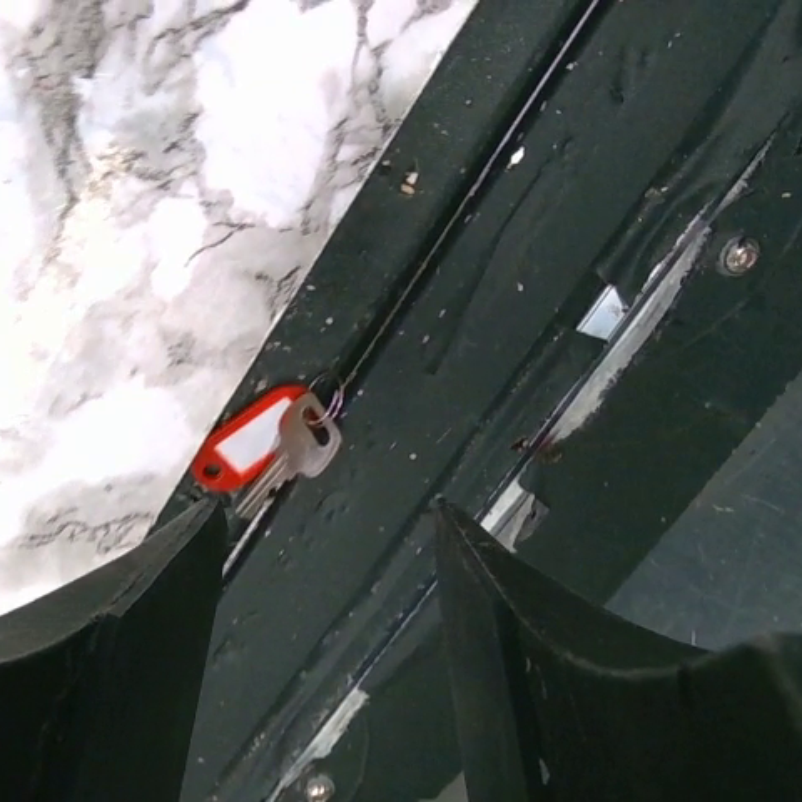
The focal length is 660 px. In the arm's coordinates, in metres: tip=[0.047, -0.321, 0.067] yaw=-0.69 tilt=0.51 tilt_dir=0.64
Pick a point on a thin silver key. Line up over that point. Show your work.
Thin silver key: at (309, 438)
Where the gripper would land: (315, 402)
Gap right in the image ≈ -0.002 m
Gap up in the image ≈ -0.011 m
Image right, in the arm's axes = (cos(yaw), sin(yaw)) = (cos(-0.69), sin(-0.69)) = (0.771, -0.637)
Image up, in the arm's axes = (-sin(yaw), cos(yaw)) = (0.637, 0.771)
Move = gap right × image right + gap up × image up = -0.002 × (0.771, -0.637) + (-0.011) × (0.637, 0.771) = (-0.009, -0.007) m
Target = tip + move = (0.047, -0.321) + (-0.009, -0.007) = (0.038, -0.328) m
Length of the move = √((-0.009)² + (-0.007)²) = 0.011 m
Lined up to begin with (within 0.02 m)? 0.011 < 0.02, so yes
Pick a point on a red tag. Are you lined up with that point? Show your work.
Red tag: at (234, 455)
Where the gripper would land: (315, 402)
Gap right in the image ≈ -0.026 m
Gap up in the image ≈ -0.016 m
Image right, in the arm's axes = (cos(yaw), sin(yaw)) = (cos(-0.69), sin(-0.69)) = (0.771, -0.637)
Image up, in the arm's axes = (-sin(yaw), cos(yaw)) = (0.637, 0.771)
Move = gap right × image right + gap up × image up = -0.026 × (0.771, -0.637) + (-0.016) × (0.637, 0.771) = (-0.030, 0.004) m
Target = tip + move = (0.047, -0.321) + (-0.030, 0.004) = (0.017, -0.317) m
Length of the move = √((-0.030)² + 0.004²) = 0.030 m
Lined up (within 0.02 m)? 0.030 ≥ 0.02, so no
